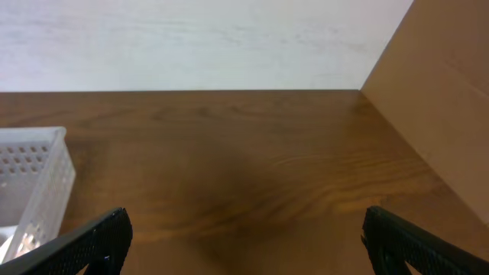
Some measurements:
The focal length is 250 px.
Operator: Question for the scene: gripper goes 20 in ahead in its facing direction — is the white container at x=36, y=165 still beyond it? Reply YES or NO.
Robot: NO
Operator: I need to center on the white container at x=36, y=165. Shift left or right?
Robot: left
